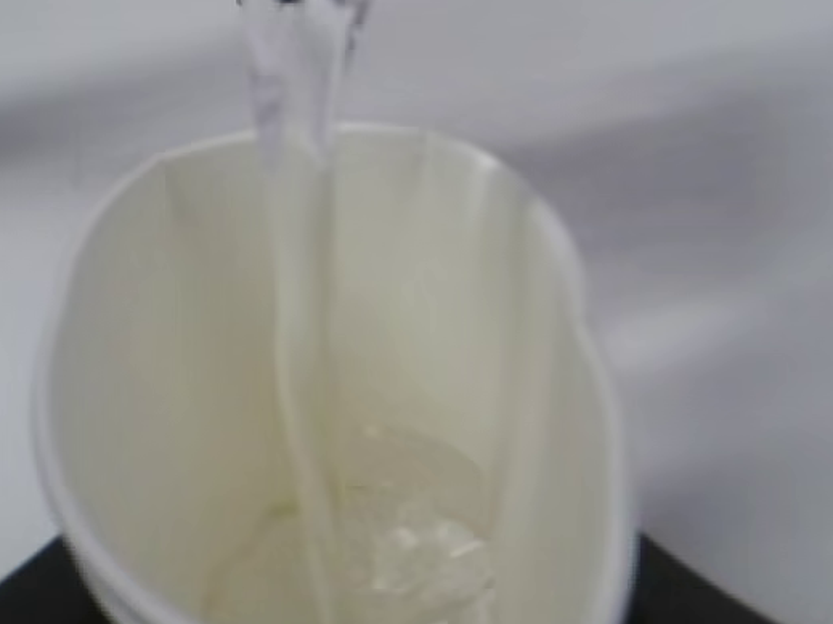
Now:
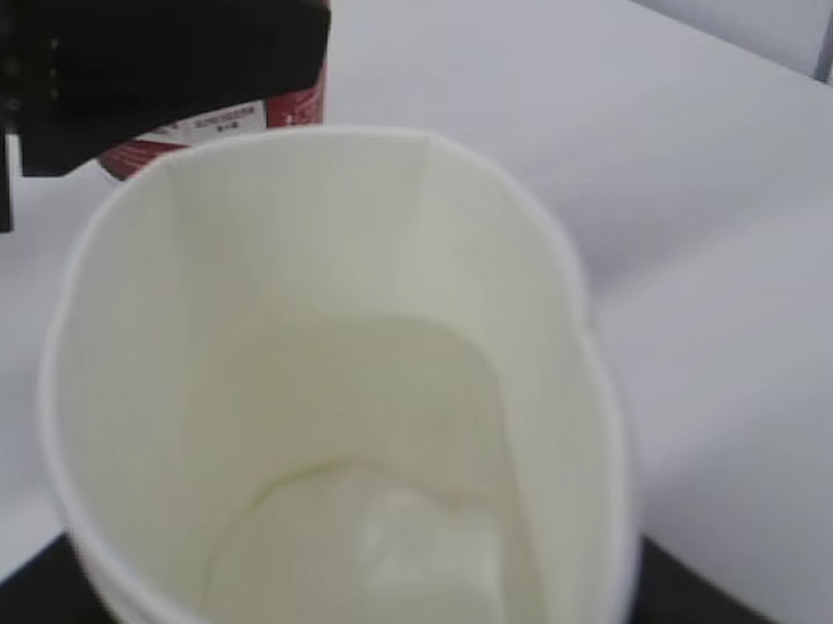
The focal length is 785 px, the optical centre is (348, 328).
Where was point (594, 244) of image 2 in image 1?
[797, 205]
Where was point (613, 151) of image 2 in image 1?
[831, 109]
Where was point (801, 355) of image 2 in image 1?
out of view
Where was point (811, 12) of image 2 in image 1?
out of view
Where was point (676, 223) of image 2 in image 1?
out of view
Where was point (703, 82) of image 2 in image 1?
out of view
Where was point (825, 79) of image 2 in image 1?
out of view
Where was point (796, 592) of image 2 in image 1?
out of view
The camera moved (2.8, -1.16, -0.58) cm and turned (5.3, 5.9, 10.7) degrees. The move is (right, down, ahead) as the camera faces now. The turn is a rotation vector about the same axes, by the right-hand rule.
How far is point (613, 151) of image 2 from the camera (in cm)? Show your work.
Match in image 1: (831, 109)
Lens distortion: small
With the camera's turn undone = (831, 109) rotated by (-5.3, -5.9, -10.7) degrees = (678, 123)
Disparity in x = 678 - 613 = 65 px
Pixels from centre = 678 - 348 = 330 px
Depth = (focal length × move right - pixels from centre × move ahead) / disparity = (785 × 2.8 - 330 × (-0.58)) / 65 = (2198 - (-191.4)) / 65 = 2389.4 / 65 = 36.8 cm
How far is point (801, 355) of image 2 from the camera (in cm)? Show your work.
Match in image 1: out of view, so can't triangulate
Depth ≈ 27.0 cm
